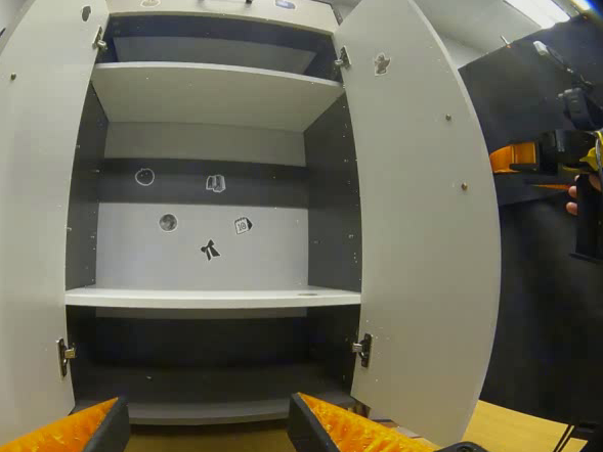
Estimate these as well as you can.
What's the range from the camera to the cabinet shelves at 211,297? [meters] The cabinet shelves at 211,297 appears at a camera distance of 0.45 meters.
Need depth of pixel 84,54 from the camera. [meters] In camera coordinates, pixel 84,54 has a depth of 0.36 meters.
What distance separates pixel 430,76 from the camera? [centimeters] The range from the camera to pixel 430,76 is 37 centimeters.
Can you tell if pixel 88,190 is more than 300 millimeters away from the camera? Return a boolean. True
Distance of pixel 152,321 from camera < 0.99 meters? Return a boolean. True
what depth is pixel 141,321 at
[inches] The z-distance from the camera to pixel 141,321 is 23 inches.
